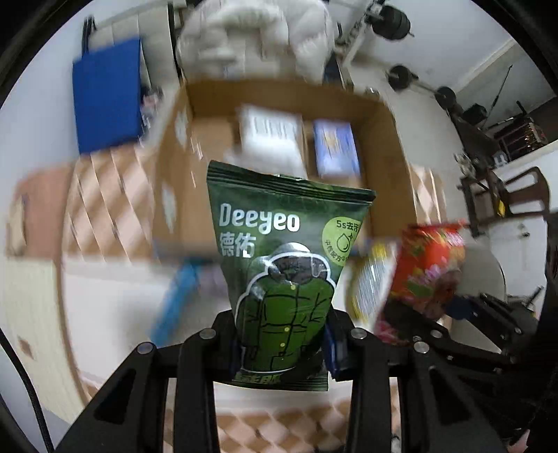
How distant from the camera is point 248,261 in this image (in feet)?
0.26

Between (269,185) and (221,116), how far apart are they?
1.005ft

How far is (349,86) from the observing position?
1275mm

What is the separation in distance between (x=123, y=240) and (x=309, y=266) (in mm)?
337

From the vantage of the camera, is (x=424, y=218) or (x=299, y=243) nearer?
(x=299, y=243)

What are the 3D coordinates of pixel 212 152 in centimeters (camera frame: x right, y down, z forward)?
(-11.2, -13.7, 32.3)

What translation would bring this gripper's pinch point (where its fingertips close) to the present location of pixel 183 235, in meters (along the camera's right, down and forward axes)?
(-0.144, -0.035, 0.166)

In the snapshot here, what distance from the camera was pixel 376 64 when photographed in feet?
4.71

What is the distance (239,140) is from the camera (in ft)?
1.09

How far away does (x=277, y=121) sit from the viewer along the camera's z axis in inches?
11.80

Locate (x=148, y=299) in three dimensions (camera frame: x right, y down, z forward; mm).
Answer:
(-207, 100, 280)

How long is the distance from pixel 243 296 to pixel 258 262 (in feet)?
0.05

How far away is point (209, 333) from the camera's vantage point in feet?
0.26

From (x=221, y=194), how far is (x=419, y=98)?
2.45 m

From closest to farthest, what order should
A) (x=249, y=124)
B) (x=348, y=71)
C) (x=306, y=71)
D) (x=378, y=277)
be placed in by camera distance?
(x=249, y=124), (x=378, y=277), (x=306, y=71), (x=348, y=71)

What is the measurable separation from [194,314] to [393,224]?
13.11 inches

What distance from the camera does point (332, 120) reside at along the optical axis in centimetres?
33.2

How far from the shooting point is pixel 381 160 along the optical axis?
0.31 metres

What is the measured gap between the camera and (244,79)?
0.764 feet

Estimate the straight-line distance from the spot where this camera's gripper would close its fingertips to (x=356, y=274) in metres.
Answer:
0.24

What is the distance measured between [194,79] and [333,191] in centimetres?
28.1

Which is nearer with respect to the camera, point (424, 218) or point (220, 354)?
point (220, 354)

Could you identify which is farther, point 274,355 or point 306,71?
point 306,71

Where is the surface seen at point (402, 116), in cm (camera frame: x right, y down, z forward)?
(102.9, -99.9, 138.4)

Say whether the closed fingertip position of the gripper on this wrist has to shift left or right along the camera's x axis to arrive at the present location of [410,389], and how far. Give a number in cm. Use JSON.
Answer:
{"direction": "right", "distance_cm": 4.6}

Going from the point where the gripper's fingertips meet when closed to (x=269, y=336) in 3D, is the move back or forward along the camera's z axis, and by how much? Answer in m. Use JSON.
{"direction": "back", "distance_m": 0.048}

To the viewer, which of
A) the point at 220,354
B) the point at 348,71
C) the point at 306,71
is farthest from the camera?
the point at 348,71
